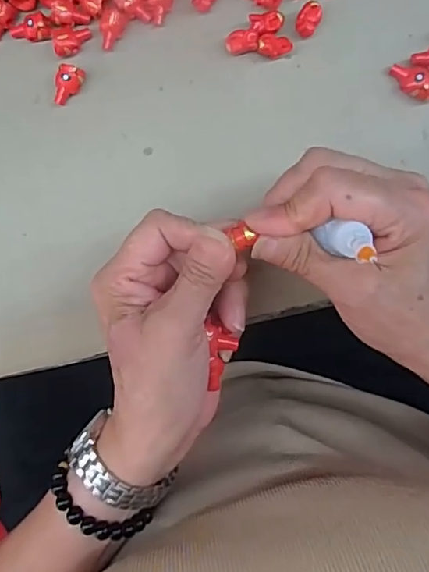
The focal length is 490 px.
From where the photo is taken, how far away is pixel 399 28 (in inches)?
11.92

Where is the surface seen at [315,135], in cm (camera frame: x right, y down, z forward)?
(6.2, -9.5, 30.1)

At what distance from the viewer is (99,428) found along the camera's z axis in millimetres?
266

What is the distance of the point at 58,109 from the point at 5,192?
0.063 metres

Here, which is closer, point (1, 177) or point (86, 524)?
point (86, 524)

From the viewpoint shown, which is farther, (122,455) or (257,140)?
(257,140)

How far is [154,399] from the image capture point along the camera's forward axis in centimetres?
23.4

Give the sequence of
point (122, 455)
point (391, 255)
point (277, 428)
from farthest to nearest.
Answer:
point (277, 428), point (122, 455), point (391, 255)

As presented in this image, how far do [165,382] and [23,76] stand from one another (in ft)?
0.711

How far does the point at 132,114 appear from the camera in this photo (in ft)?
0.988

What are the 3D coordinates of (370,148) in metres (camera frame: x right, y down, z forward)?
(0.095, -0.086, 0.302)

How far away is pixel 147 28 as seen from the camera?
299 millimetres

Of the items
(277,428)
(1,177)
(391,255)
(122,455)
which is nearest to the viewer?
(391,255)

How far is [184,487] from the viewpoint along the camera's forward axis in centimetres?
30.9

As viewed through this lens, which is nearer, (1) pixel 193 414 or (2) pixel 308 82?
(1) pixel 193 414

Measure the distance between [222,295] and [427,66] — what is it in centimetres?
19.0

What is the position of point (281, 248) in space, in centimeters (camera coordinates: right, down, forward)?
(3.1, -2.0, 23.8)

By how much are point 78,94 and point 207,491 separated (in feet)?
0.824

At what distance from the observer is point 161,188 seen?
1.004 ft

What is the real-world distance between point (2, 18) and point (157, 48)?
10.3 centimetres

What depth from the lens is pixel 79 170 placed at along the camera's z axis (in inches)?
11.89

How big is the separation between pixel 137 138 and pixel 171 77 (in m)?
0.046

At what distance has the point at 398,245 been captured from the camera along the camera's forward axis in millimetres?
221
